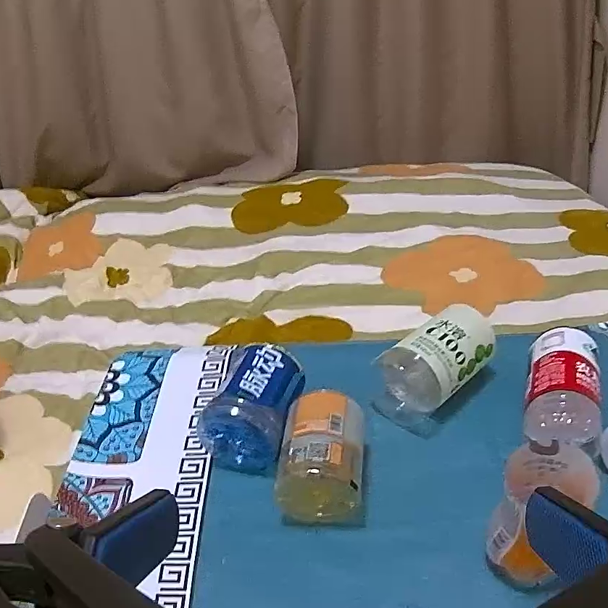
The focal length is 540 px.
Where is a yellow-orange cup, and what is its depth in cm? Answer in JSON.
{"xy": [322, 459], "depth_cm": 34.2}
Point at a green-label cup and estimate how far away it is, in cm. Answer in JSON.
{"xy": [436, 361], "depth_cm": 41.3}
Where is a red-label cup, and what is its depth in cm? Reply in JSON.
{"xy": [563, 390], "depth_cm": 37.8}
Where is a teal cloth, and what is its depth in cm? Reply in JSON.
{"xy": [422, 564], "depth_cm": 34.2}
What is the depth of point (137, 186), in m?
1.419
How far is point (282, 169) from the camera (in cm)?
128.5
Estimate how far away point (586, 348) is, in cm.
41.6
